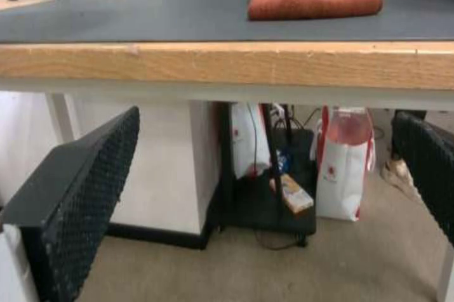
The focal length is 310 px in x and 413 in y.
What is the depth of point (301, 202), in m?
1.208
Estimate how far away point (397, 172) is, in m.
1.450
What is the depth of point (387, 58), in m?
0.225
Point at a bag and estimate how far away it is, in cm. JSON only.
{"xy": [249, 141], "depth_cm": 121.8}
